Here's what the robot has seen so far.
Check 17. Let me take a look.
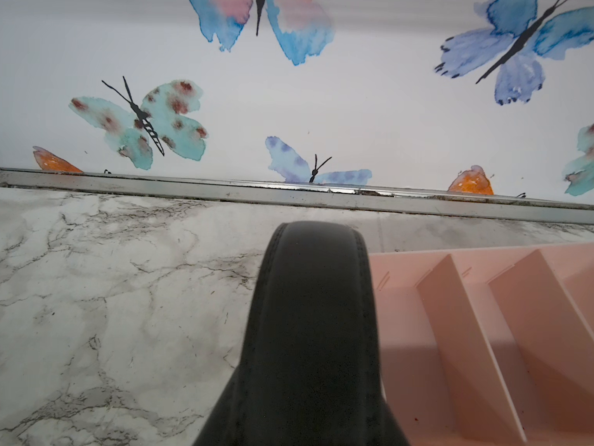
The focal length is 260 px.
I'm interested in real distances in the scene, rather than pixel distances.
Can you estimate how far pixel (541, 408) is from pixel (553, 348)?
1.9 inches
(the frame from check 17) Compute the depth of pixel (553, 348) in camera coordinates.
7.8 inches
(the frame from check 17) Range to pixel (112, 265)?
10.3 inches
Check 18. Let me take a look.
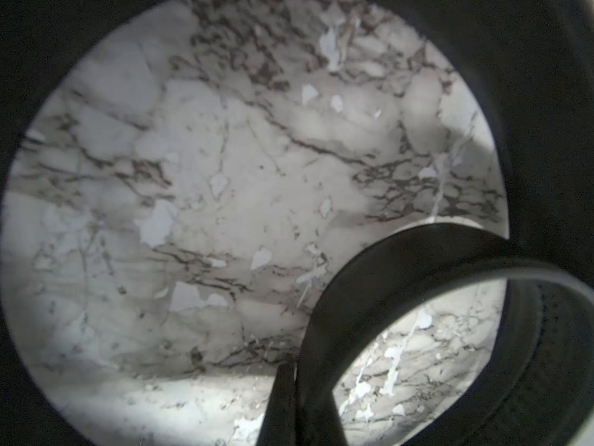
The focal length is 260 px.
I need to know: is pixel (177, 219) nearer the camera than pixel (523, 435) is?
yes
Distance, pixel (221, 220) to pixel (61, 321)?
2.1 inches
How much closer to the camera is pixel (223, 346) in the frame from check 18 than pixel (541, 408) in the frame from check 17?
4.5 inches
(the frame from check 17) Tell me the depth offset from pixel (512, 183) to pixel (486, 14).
-4.7 inches
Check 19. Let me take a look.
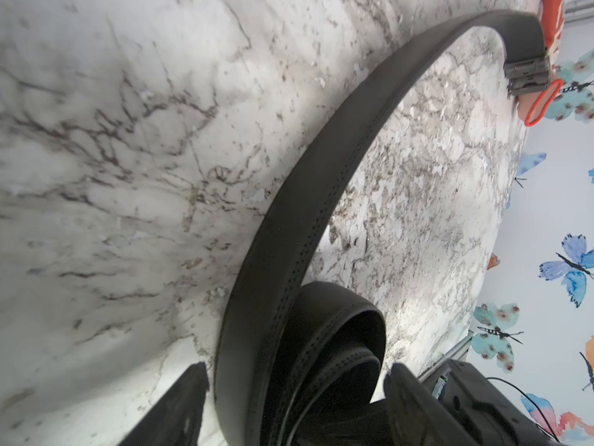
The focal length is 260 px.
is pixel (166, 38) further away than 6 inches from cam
no
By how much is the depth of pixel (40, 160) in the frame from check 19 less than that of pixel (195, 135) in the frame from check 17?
9.2 inches
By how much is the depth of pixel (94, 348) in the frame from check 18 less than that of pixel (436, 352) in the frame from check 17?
5.7 inches
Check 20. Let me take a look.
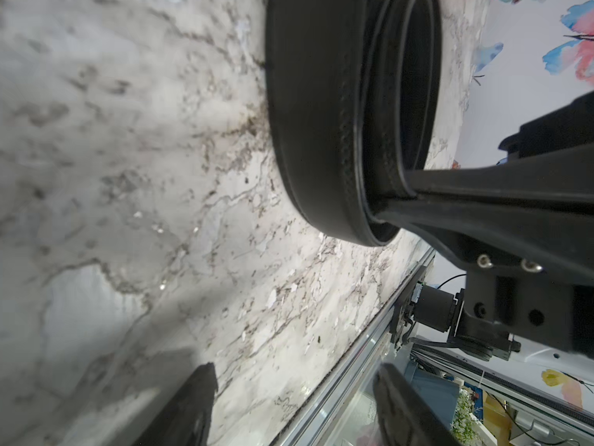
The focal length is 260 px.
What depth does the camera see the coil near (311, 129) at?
3.6 inches
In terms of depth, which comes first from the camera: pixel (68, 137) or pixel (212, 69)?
pixel (68, 137)
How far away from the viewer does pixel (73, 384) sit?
2.5 inches
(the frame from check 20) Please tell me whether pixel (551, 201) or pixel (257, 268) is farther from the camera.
pixel (257, 268)
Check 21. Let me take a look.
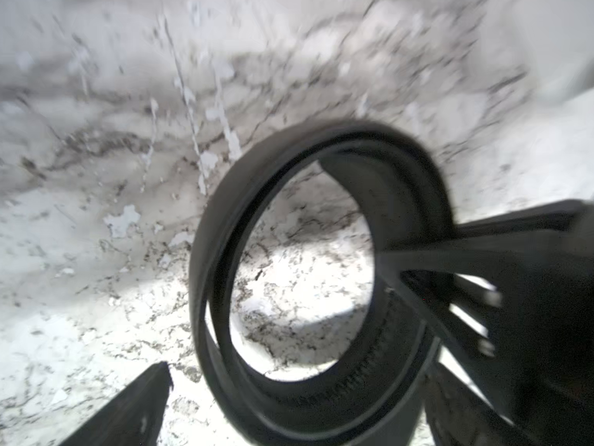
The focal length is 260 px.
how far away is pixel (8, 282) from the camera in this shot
4.6 inches
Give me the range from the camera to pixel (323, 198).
5.9 inches
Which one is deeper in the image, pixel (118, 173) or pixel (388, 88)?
pixel (388, 88)
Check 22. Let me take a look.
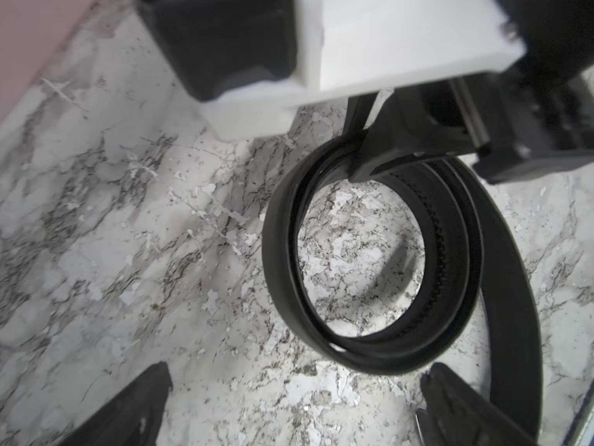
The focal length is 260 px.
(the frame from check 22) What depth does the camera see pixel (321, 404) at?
7.6 inches
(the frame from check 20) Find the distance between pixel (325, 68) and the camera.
3.2 inches
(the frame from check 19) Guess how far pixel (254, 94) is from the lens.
4.2 inches
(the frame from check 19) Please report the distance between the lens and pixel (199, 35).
3.5 inches
